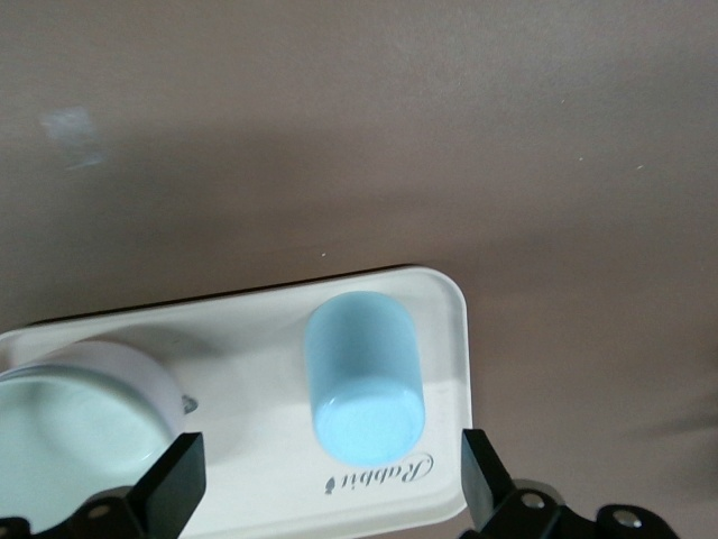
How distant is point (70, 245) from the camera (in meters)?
0.255

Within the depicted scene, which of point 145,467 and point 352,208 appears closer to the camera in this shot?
point 352,208

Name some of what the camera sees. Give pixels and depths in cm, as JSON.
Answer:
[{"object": "tray", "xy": [258, 495], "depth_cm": 33.5}]

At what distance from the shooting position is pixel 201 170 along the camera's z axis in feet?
0.806

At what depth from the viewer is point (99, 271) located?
26.2 cm

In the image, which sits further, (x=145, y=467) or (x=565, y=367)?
(x=565, y=367)

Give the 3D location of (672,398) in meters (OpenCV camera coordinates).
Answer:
(0.242, 0.096, 0.336)

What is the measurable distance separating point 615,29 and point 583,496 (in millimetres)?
353

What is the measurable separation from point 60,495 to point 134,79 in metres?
0.254

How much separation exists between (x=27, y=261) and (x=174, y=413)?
4.96 inches

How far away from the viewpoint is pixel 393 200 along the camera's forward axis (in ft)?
0.858

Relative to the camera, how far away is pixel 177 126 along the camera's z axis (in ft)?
0.776

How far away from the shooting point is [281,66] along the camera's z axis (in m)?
0.230

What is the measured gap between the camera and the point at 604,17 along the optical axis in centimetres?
23.4

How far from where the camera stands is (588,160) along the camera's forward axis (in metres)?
0.262

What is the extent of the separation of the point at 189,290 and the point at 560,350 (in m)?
0.258

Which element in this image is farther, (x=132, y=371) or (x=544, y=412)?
(x=544, y=412)

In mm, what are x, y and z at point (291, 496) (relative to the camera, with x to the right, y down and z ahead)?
(-56, 174, 338)
